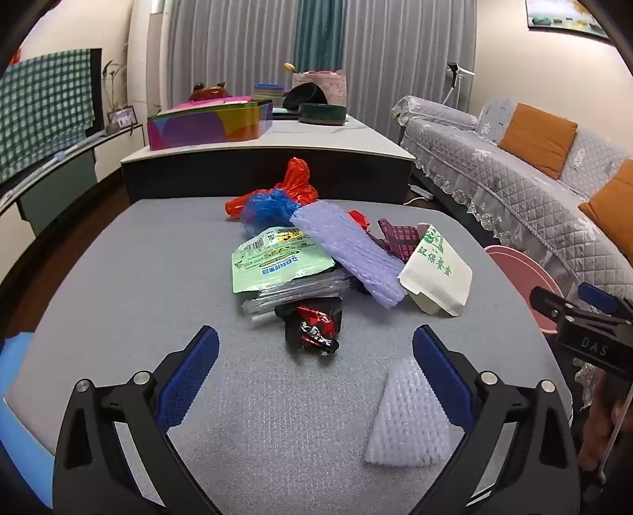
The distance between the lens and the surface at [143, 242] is 30.9 centimeters.
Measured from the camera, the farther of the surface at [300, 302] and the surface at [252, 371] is the surface at [300, 302].
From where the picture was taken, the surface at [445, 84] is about 163.8 centimeters away.
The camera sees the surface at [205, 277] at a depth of 26.7 centimeters.
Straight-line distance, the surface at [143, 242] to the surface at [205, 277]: 15.3 centimeters.
